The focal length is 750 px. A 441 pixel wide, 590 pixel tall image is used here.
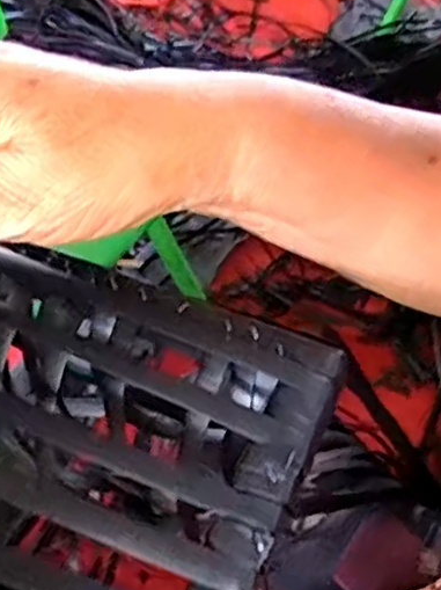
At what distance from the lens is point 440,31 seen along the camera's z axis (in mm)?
1359

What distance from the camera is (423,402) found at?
0.972m

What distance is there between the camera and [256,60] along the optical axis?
53.91 inches

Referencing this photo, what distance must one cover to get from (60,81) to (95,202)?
0.037 metres

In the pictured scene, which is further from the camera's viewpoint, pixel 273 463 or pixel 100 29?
pixel 100 29

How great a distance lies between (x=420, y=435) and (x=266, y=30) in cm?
82.5

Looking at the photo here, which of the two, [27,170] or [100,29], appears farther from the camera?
[100,29]

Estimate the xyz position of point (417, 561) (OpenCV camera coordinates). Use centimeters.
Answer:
(12.0, 16.1, 45.0)

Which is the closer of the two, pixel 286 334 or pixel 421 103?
pixel 286 334

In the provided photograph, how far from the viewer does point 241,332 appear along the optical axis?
0.821ft

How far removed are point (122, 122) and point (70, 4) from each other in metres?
1.294

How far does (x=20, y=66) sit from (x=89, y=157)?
0.115 feet

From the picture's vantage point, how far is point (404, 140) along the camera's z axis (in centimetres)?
26.7

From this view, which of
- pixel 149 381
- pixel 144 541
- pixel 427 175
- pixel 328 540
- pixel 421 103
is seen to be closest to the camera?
pixel 144 541

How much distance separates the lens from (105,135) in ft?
0.715

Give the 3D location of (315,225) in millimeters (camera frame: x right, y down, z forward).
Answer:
(35, -26, 271)

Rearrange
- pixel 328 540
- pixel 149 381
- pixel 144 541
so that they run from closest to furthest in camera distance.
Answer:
1. pixel 144 541
2. pixel 149 381
3. pixel 328 540

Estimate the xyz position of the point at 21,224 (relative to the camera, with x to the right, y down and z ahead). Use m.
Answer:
(-0.057, -0.021, 0.220)

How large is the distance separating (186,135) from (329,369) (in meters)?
0.088

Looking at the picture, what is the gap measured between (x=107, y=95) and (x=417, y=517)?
352mm

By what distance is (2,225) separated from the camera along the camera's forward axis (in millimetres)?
220

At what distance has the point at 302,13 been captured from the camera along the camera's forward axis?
1.409 metres

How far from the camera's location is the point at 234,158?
0.237 meters
